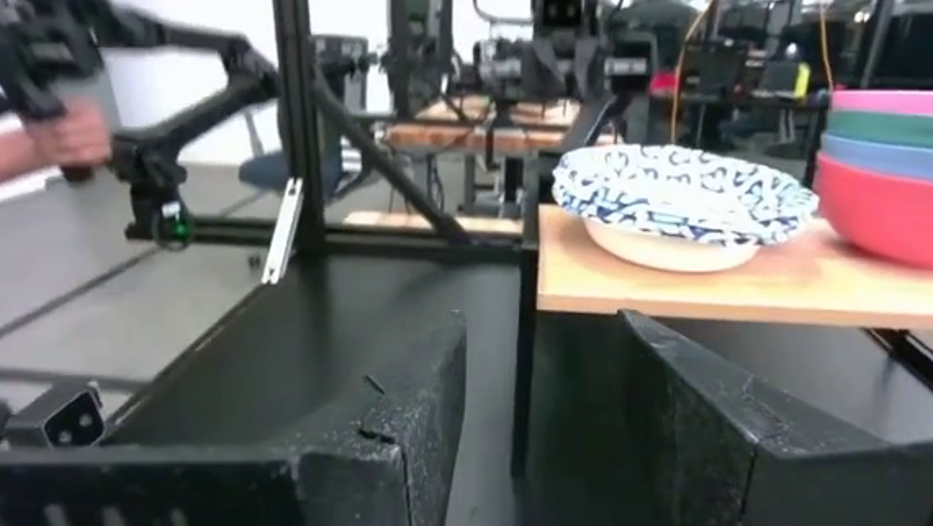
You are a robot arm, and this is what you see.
[INFO] claw tip to the green bowl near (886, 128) distance (cm): 39.6
